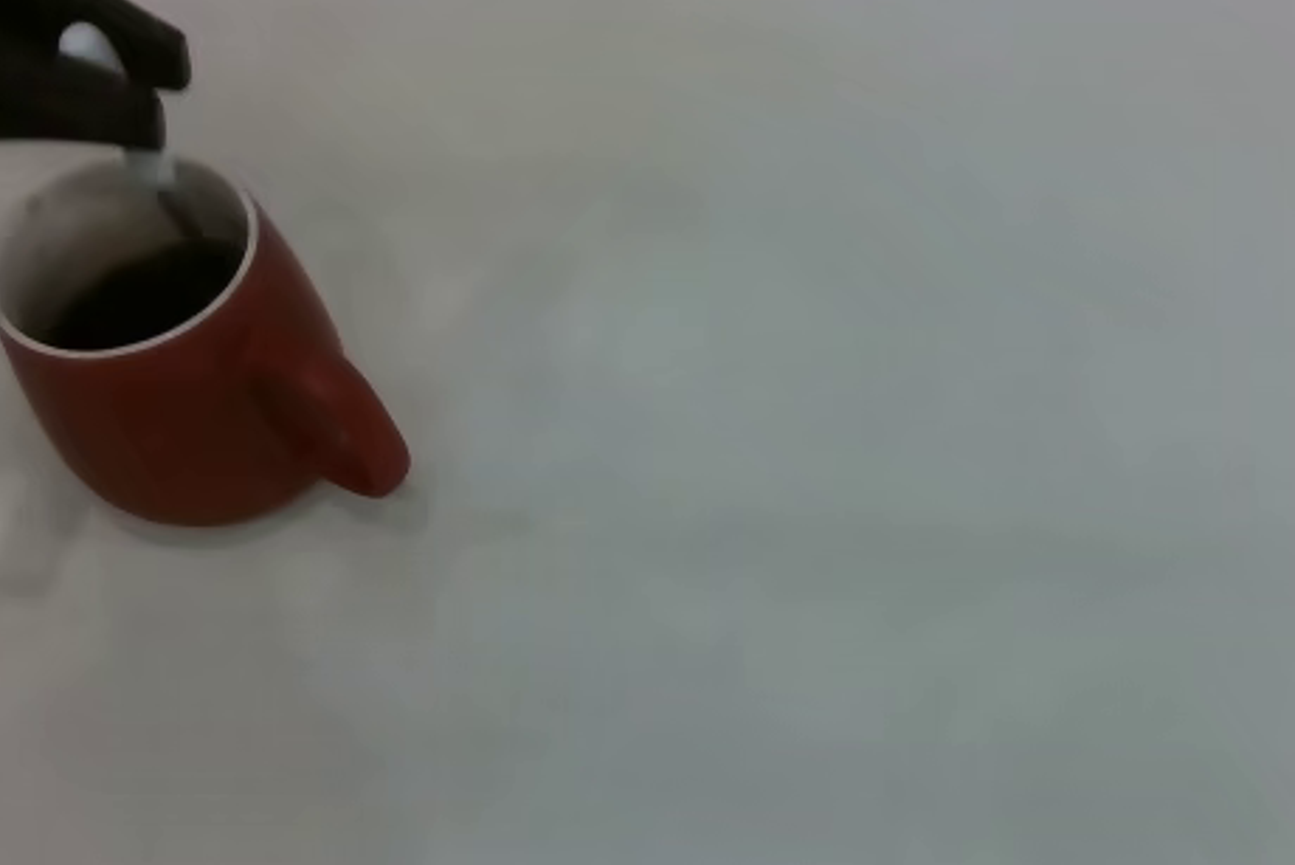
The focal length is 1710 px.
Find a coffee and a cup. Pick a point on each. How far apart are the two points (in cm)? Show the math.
Coffee: at (147, 297), depth: about 56.2 cm
Cup: at (204, 424), depth: about 52.7 cm
Difference in the image plane: about 5.5 cm
Depth difference = 56.2 - 52.7 = 3.5 cm
Straight-line distance = sqrt(difference in the image plane^2 + depth difference^2) = sqrt(5.5^2 + 3.5^2) = 6.5 cm
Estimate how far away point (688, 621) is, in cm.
55.7
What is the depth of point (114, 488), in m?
0.554
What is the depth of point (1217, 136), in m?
0.660
